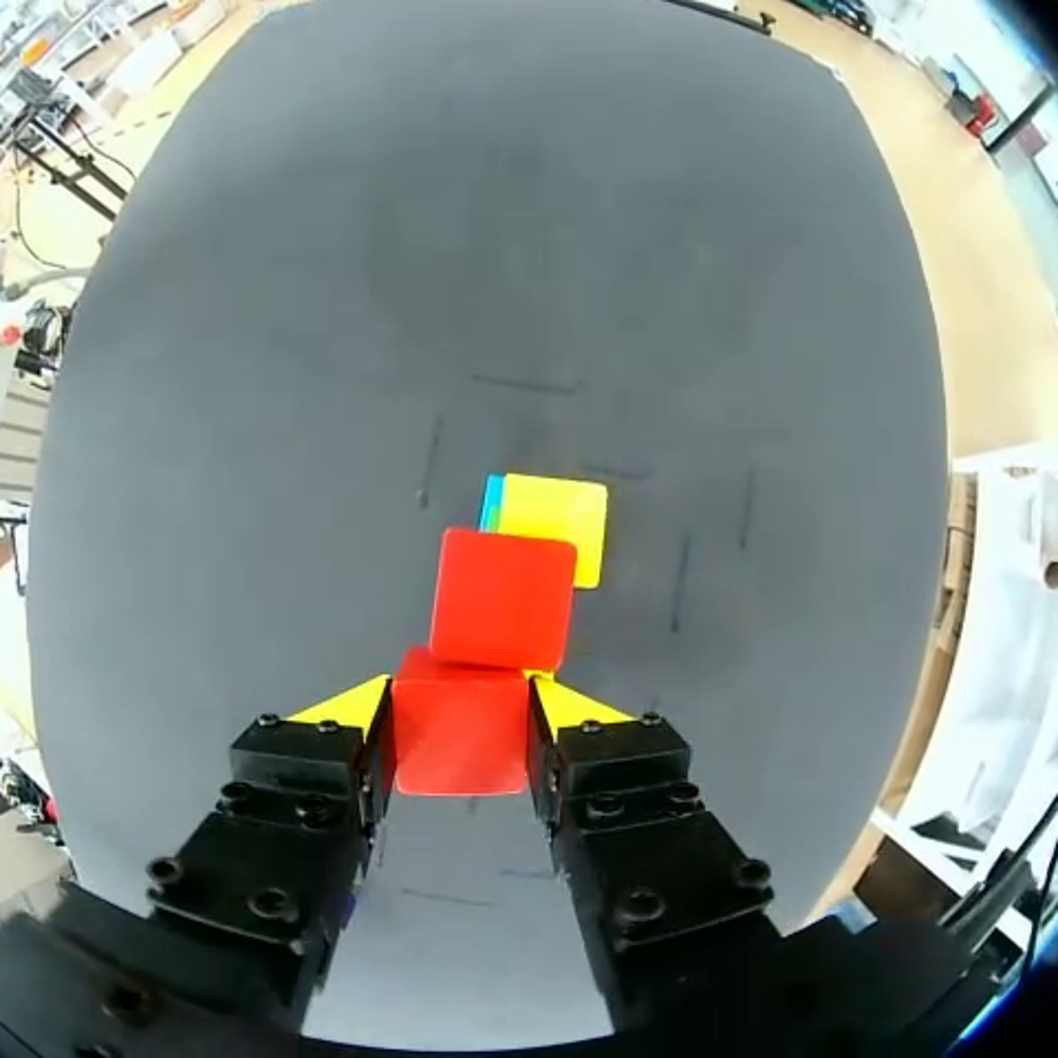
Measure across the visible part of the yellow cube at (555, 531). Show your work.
Physical size ≈ 3.1 cm
Endpoints: (497, 525), (602, 536)
Apparent size = √((602 − 497)² + (536 − 525)²) = 106 px
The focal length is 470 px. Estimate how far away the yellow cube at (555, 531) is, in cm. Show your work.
Depth = focal length × physical size ÷ apparent size = 470 × 3.1 ÷ 106 = 13.7 cm
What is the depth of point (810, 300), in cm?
20.8
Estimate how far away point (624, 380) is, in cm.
21.7
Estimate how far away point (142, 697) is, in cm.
23.6
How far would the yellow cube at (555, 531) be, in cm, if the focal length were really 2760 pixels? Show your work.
Depth = focal length × physical size ÷ apparent size = 2760 × 3.1 ÷ 106 = 80.7 cm
